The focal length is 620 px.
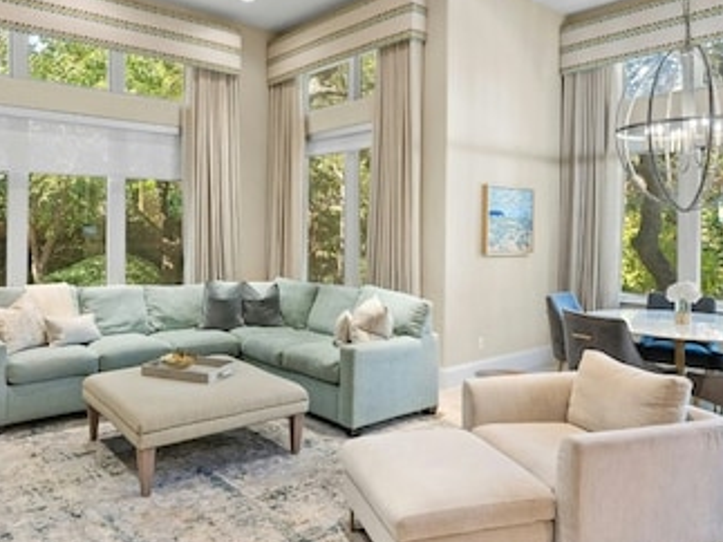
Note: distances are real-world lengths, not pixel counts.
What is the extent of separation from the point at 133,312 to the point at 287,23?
3.42 m

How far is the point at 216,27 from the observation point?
5.91 m

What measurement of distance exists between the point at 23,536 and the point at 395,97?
415 cm

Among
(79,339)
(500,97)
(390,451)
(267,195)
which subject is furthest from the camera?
(267,195)

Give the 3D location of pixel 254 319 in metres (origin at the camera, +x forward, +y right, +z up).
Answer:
(5.34, -0.95, -0.41)

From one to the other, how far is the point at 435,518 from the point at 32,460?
8.09 feet

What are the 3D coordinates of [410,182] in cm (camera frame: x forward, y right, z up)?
(524, 41, 76)

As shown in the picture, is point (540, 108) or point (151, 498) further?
point (540, 108)

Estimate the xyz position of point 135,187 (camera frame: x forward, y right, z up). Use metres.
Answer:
(5.80, -2.21, 0.82)

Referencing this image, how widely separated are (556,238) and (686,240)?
1.11 meters

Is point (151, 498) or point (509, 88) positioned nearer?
point (151, 498)

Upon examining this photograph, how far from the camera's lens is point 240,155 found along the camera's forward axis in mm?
6399

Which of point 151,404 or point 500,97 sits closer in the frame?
point 151,404

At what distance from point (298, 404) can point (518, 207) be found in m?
3.15

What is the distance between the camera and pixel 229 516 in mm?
2889

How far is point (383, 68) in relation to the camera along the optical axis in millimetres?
5369

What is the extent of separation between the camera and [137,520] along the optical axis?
2816 millimetres

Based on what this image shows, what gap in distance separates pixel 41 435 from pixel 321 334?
2139mm

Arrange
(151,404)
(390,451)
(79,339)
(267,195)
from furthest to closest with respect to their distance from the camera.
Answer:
1. (267,195)
2. (79,339)
3. (151,404)
4. (390,451)

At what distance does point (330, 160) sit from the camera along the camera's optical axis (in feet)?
21.1

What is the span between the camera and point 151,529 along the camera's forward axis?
274 cm

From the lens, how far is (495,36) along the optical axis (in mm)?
5438

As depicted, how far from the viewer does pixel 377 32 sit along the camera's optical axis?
5.32 meters
